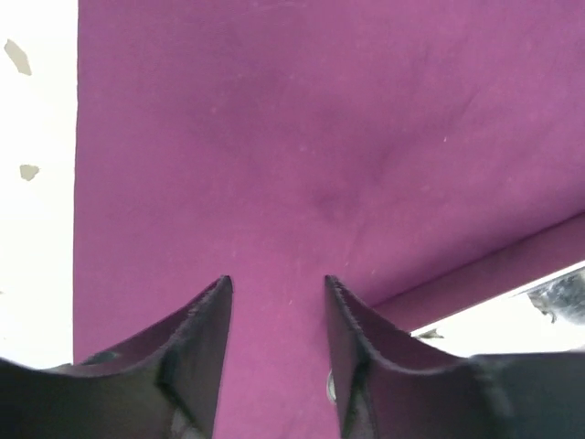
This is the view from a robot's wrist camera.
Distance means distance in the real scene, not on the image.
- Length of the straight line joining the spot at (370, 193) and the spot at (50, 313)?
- About 27.2 cm.
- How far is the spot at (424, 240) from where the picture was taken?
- About 21.5 cm.
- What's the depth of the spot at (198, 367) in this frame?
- About 9.4 cm.
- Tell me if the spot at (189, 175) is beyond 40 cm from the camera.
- Nope.
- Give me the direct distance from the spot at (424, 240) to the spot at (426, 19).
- About 11.8 cm.
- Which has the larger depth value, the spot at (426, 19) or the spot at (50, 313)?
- The spot at (50, 313).
